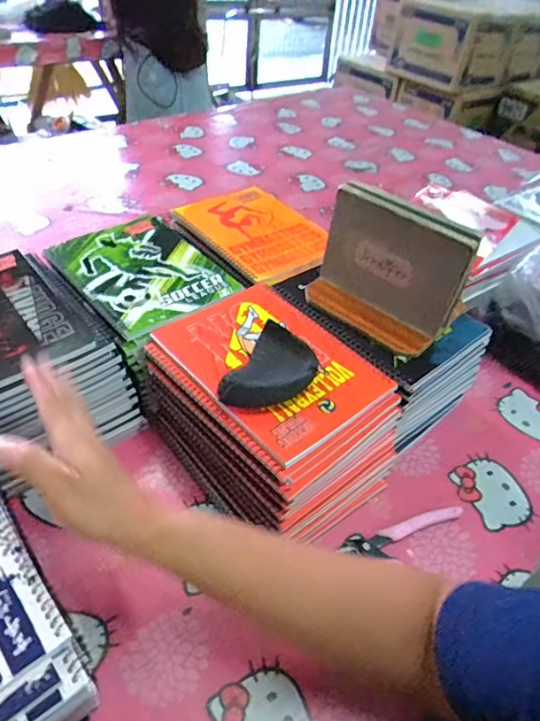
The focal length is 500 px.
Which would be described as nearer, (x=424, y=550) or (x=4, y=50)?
(x=424, y=550)

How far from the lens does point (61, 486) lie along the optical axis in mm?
306

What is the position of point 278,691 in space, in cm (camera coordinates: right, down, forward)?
(0.6, 25.4, 38.2)

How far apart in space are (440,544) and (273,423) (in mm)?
210

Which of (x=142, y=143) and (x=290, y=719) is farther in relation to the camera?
(x=142, y=143)

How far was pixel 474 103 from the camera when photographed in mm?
2054

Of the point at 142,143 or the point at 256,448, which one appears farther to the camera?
the point at 142,143

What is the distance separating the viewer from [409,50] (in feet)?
7.558

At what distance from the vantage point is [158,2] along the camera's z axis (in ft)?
5.444

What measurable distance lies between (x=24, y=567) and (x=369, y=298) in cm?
40.4

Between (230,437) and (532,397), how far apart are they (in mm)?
423

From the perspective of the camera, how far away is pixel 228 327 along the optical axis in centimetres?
50.9

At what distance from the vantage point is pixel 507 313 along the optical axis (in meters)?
0.675

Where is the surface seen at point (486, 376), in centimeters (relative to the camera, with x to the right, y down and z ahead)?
(29.0, 2.1, 66.6)

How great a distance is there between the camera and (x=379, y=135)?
51.10 inches

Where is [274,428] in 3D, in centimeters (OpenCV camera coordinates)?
(0.4, 5.7, 41.9)

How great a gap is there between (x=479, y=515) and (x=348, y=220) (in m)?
0.330

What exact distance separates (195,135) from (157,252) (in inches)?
29.43

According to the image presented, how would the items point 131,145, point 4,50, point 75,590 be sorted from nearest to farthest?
point 75,590
point 131,145
point 4,50

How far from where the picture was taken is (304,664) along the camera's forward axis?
0.391 meters

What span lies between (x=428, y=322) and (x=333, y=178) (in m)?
0.691

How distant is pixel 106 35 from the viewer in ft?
6.271

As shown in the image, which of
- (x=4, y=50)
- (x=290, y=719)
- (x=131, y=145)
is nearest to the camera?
(x=290, y=719)
